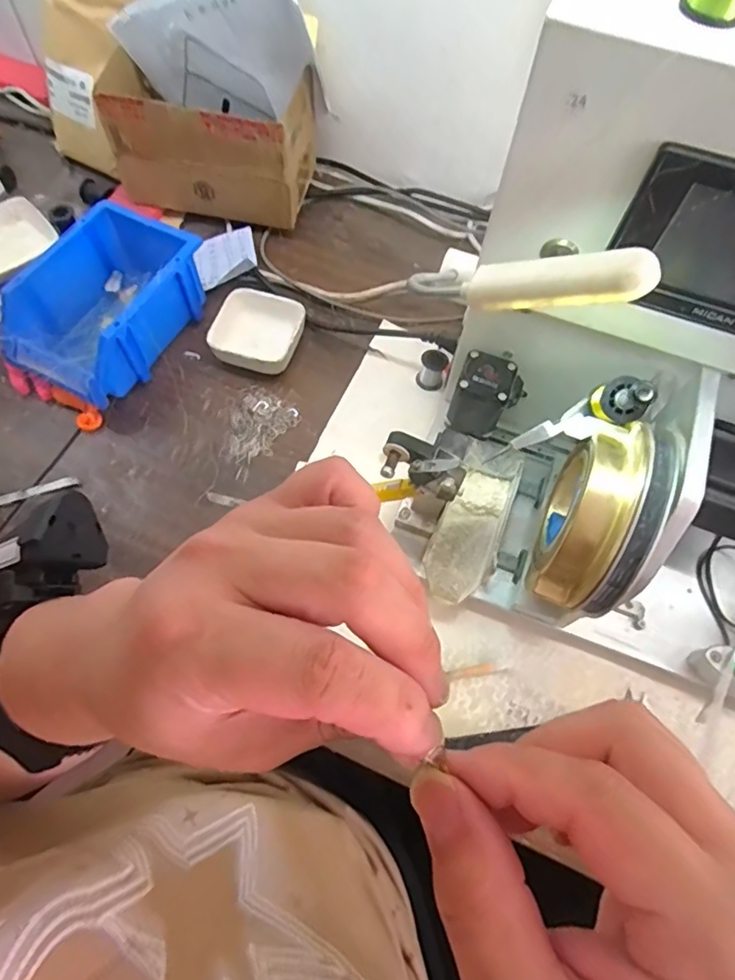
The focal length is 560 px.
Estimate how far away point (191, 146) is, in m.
0.576
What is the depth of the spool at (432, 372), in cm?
55.9
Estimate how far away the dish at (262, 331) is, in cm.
56.9
